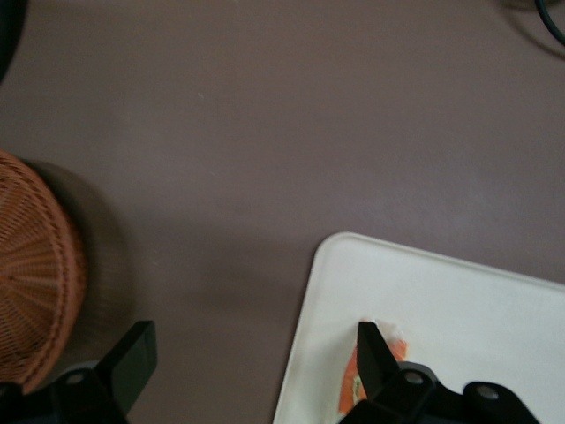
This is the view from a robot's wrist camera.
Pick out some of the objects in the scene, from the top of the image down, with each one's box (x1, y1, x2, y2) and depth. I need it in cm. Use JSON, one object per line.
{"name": "brown wicker basket", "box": [0, 150, 87, 393], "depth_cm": 38.4}
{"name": "white plastic tray", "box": [274, 233, 565, 424], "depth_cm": 34.8}

